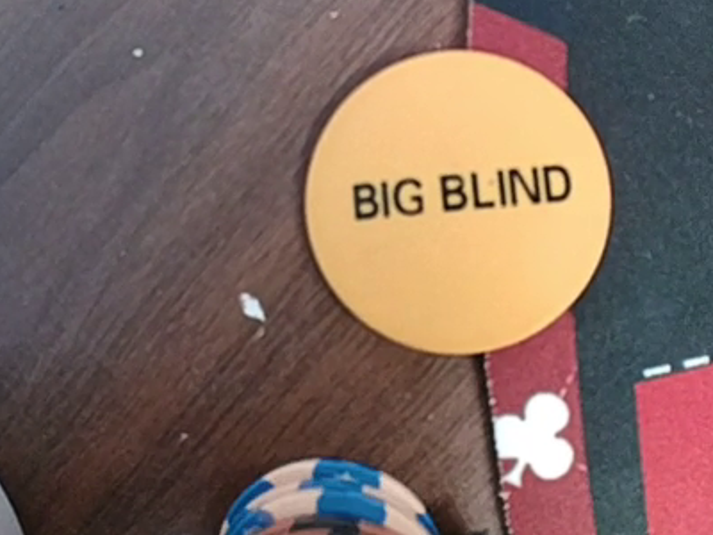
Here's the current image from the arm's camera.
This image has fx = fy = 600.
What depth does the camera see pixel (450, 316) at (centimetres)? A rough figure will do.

9

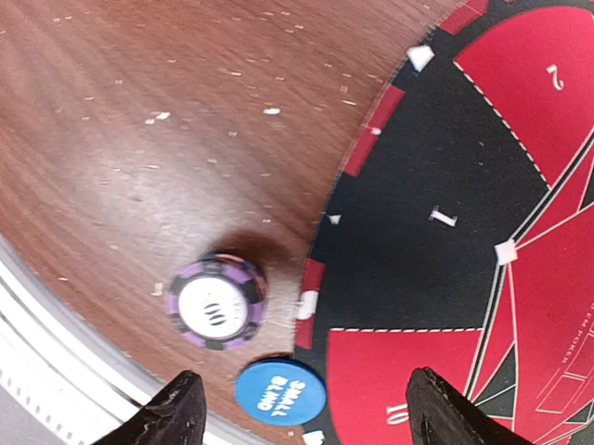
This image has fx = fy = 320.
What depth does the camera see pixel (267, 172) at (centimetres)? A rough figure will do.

13

